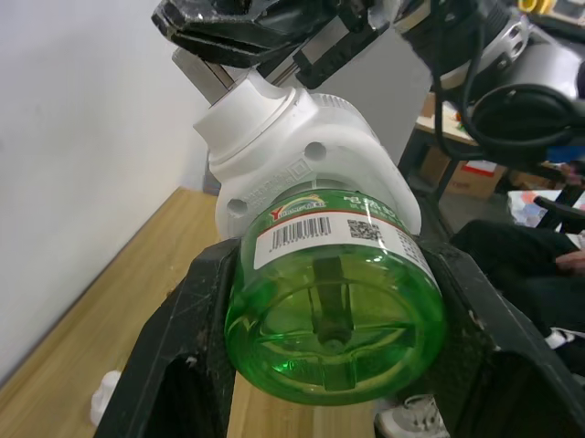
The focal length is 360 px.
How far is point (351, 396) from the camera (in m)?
0.077
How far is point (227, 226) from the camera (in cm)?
9.9
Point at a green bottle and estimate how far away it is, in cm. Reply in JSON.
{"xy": [335, 323], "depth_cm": 6.9}
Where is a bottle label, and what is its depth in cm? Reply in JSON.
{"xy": [322, 218], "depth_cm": 7.1}
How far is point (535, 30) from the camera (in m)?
0.229
